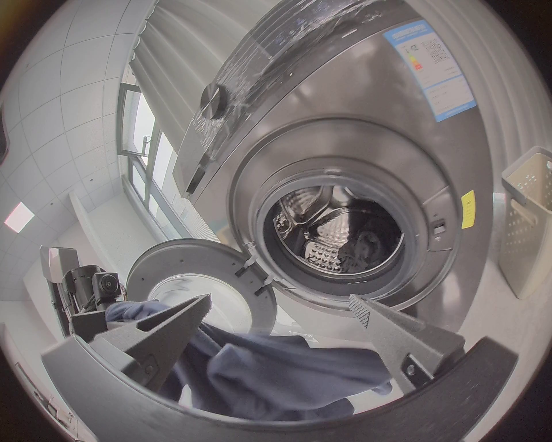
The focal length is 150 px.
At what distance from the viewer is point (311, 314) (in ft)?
1.427

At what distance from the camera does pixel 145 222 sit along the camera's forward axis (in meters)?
2.878

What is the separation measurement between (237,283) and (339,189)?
0.420 meters

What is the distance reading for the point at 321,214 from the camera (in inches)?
22.71

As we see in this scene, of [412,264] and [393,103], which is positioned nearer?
[393,103]

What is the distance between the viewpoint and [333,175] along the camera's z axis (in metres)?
0.187

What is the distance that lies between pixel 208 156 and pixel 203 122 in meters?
0.066

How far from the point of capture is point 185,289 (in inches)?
12.20

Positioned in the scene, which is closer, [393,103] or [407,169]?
[393,103]

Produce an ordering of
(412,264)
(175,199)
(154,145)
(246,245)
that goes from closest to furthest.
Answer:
(412,264) → (246,245) → (154,145) → (175,199)

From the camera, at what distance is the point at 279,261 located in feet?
1.250

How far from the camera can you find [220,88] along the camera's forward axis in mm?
165

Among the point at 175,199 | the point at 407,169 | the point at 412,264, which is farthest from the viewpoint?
the point at 175,199

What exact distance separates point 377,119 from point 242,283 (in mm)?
409

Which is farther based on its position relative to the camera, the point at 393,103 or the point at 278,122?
the point at 278,122

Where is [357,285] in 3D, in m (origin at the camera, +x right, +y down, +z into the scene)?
(0.205, 0.165, 0.333)

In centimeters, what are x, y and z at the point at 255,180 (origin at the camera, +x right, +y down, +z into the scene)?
(-3.6, -7.1, 25.9)

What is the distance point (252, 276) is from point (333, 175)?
302mm

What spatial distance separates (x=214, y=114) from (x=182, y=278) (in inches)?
14.12

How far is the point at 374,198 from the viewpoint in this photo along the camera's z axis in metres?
0.176

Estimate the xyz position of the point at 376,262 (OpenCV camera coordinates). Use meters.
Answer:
(0.269, 0.114, 0.349)

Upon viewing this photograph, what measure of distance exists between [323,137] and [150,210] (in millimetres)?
4094

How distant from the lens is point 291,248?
52.8 centimetres
